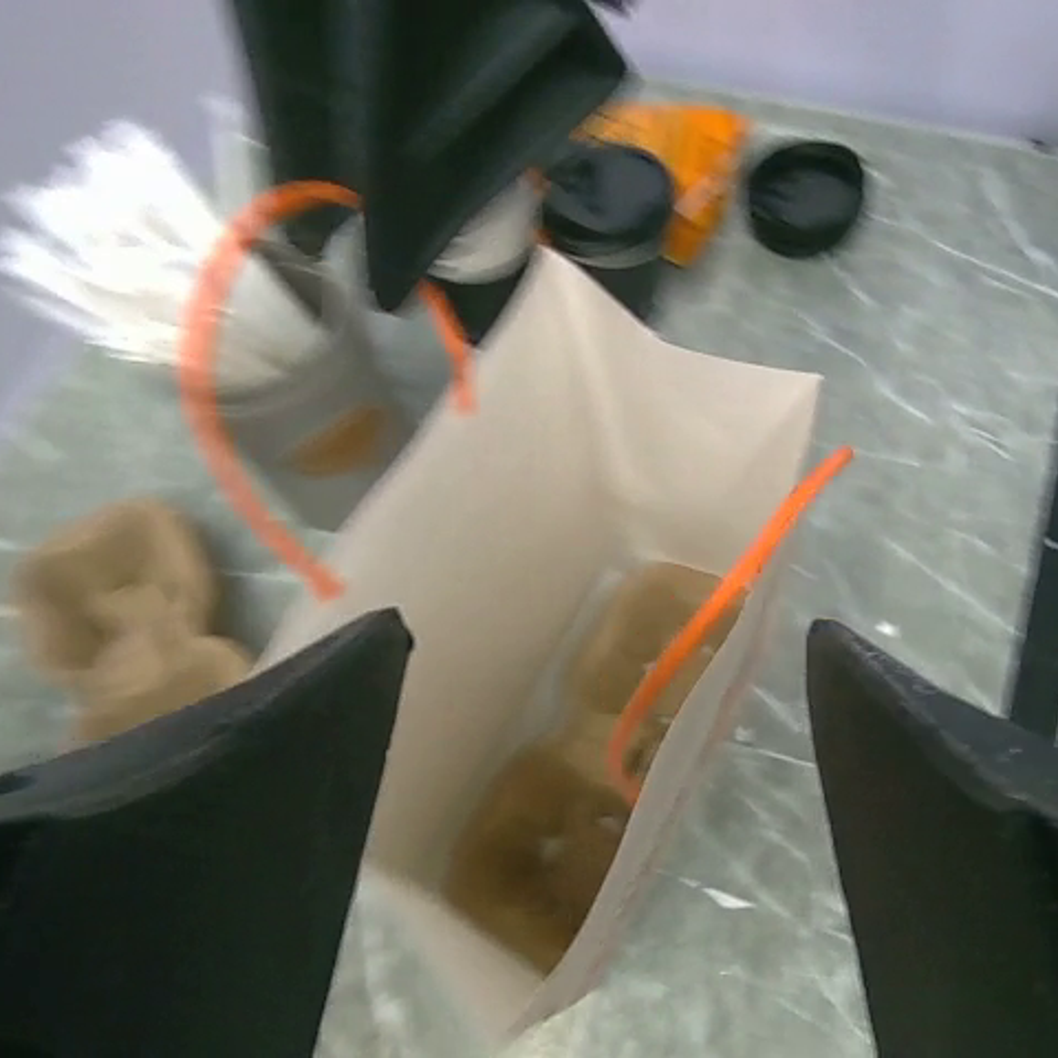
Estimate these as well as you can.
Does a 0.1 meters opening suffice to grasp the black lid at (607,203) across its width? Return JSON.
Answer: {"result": true}
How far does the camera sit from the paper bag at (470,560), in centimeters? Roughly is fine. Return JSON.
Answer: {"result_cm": 33}
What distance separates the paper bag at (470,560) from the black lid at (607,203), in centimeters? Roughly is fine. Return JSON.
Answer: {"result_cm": 28}
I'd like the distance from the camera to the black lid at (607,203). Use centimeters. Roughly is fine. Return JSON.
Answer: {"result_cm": 52}
